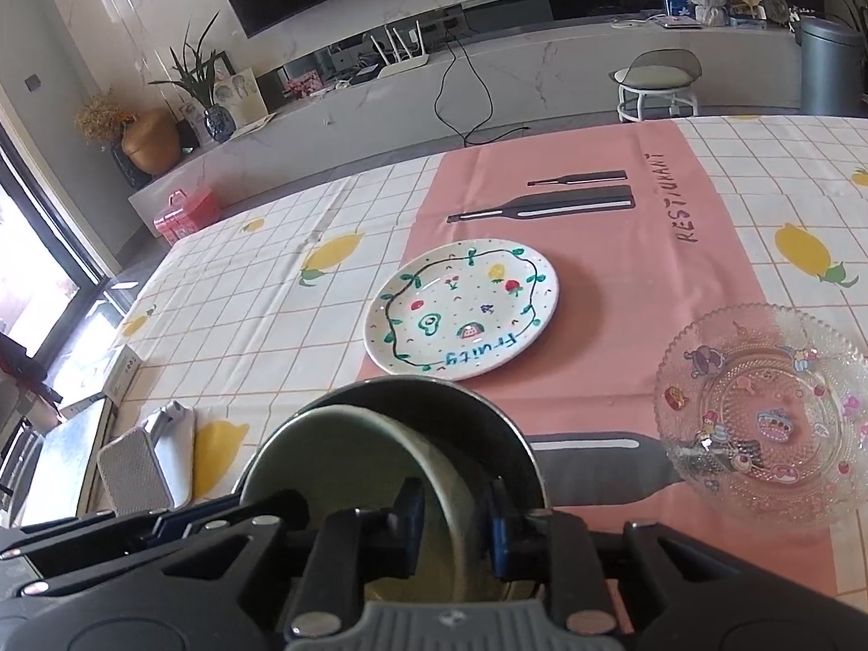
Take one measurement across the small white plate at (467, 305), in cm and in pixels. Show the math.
Physical size ≈ 14.5 cm
Opposite edges: (365, 342), (556, 278)
Size in the image = sqrt((556 - 365)^2 + (342 - 278)^2) = 201 px
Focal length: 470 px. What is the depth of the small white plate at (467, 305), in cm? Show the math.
Depth = focal length * physical size / size in the image = 470 * 14.5 / 201 = 33.9 cm
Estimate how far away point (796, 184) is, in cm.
33.1
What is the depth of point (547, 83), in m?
1.381
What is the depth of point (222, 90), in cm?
164.3
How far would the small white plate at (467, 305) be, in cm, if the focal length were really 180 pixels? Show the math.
Depth = focal length * physical size / size in the image = 180 * 14.5 / 201 = 13.0 cm
